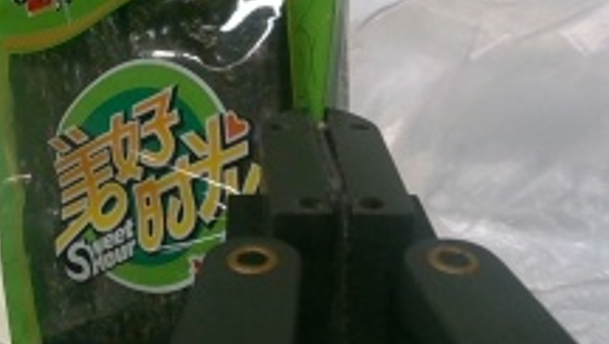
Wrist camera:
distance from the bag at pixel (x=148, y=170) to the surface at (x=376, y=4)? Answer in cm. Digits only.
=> 27.3
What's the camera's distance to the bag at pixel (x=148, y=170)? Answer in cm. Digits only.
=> 14.2
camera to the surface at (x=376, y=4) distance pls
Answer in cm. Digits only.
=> 38.1
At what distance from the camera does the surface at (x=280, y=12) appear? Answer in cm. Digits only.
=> 12.6
